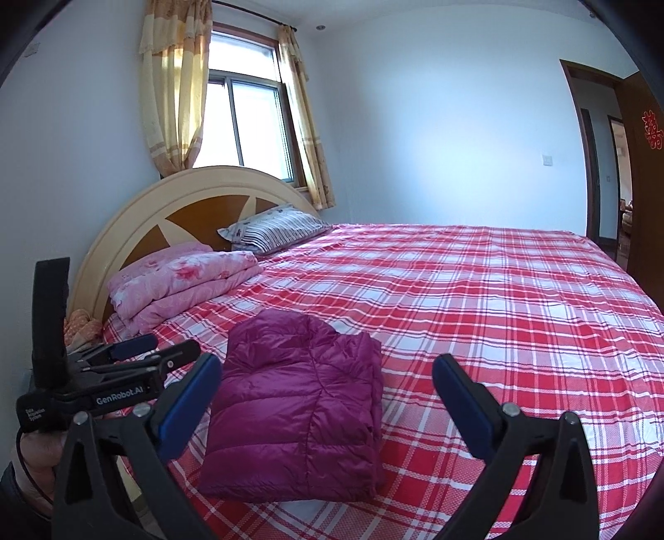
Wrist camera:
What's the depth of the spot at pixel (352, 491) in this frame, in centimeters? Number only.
16.0
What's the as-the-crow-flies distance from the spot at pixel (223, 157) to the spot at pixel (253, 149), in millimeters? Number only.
279
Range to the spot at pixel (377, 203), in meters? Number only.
2.185
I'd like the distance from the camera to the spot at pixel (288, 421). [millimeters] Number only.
224
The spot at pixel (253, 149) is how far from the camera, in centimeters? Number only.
160.0
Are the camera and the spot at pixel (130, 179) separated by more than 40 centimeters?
yes
